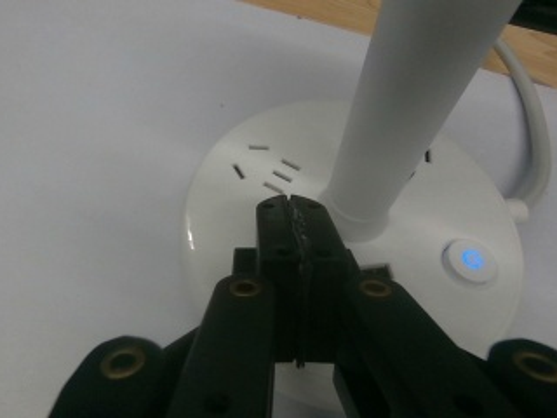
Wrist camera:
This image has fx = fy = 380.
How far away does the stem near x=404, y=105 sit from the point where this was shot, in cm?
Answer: That's 8.4 centimeters.
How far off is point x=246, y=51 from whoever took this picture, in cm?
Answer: I'd estimate 22.7 centimeters.
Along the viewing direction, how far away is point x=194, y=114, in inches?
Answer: 7.7 inches or so.
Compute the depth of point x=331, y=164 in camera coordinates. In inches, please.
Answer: Around 5.7 inches.
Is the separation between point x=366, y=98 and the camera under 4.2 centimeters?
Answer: nope
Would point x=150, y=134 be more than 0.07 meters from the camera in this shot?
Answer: yep
